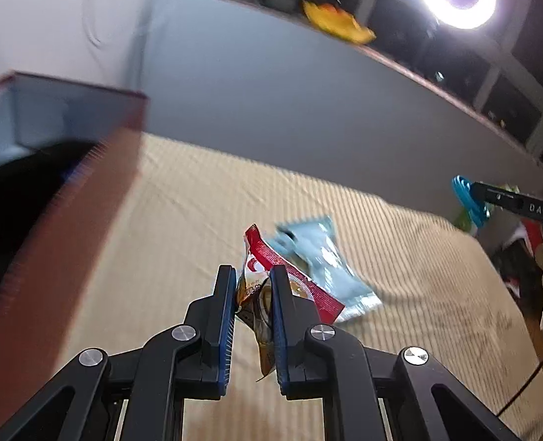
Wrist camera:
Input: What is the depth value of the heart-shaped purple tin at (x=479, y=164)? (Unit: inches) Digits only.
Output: No heart-shaped purple tin visible
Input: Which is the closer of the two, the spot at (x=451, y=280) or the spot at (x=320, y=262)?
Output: spot at (x=320, y=262)
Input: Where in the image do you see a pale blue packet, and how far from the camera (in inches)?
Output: (x=323, y=268), 11.8 inches
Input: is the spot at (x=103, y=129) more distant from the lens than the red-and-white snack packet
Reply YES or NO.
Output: YES
